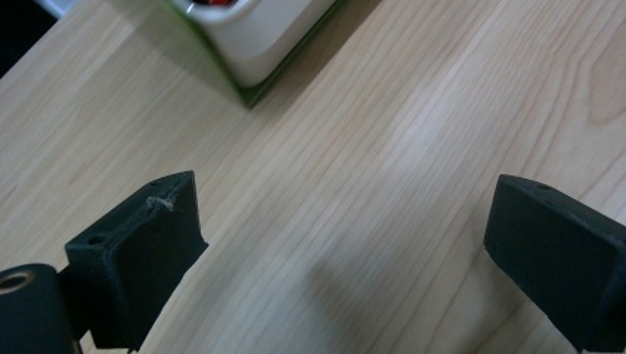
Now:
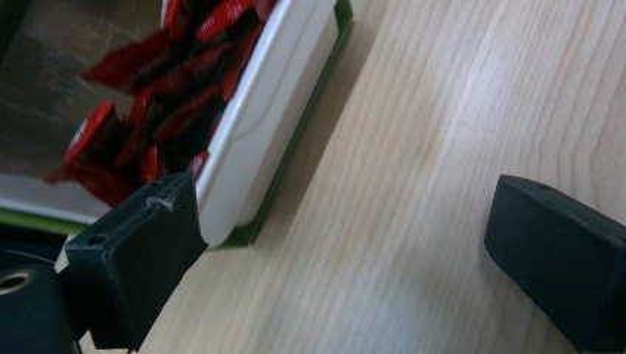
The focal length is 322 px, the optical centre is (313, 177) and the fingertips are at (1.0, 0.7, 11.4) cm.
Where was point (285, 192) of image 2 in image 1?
[298, 68]
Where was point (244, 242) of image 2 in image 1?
[246, 101]
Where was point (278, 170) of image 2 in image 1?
[297, 44]
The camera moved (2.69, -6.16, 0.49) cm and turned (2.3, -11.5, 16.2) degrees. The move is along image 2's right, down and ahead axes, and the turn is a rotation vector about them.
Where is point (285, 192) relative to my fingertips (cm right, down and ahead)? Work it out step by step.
In image 1: (298, 68)
Lens distortion: small
Corrected for the turn = (298, 68) rotated by (-2.3, 11.5, -16.2) degrees = (334, 81)
Parallax in y = 81 − 192 = -111 px
Pixels from centre = 81 − 177 = -96 px
Depth = (focal length × move down − pixels from centre × move ahead) ÷ parallax = (322 × (-6.16) − (-96) × 0.49) ÷ (-111) = (-1983.52 − (-47.04)) ÷ (-111) = -1936.48 ÷ (-111) = 17.4 cm
Right of the camera = (x − centre x) × depth ÷ focal length = (285 − 313) × 17.4 ÷ 322 = -1.5 cm
Down from the camera = (y − centre y) × depth ÷ focal length = (192 − 177) × 17.4 ÷ 322 = 0.8 cm
Offset = (right, down, depth) − fingertips = (-1.5, 0.8, 17.4) − (1.0, 0.7, 11.4) = (-2.5, 0.1, 6.0) cm
If I closed now, would that point be between the fingertips? no
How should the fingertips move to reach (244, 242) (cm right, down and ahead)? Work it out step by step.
In image 1: (246, 101)
Lens distortion: small
Corrected for the turn = (246, 101) rotated by (-2.3, 11.5, -16.2) degrees = (295, 128)
Parallax in y = 128 − 242 = -114 px
Pixels from centre = 128 − 177 = -49 px
Depth = (focal length × move down − pixels from centre × move ahead) ÷ parallax = (322 × (-6.16) − (-49) × 0.49) ÷ (-114) = (-1983.52 − (-24.01)) ÷ (-114) = -1959.51 ÷ (-114) = 17.2 cm
Right of the camera = (x − centre x) × depth ÷ focal length = (244 − 313) × 17.2 ÷ 322 = -3.7 cm
Down from the camera = (y − centre y) × depth ÷ focal length = (242 − 177) × 17.2 ÷ 322 = 3.5 cm
Offset = (right, down, depth) − fingertips = (-3.7, 3.5, 17.2) − (1.0, 0.7, 11.4) = (-4.7, 2.8, 5.8) cm
If I closed now, would that point be between the fingertips? no
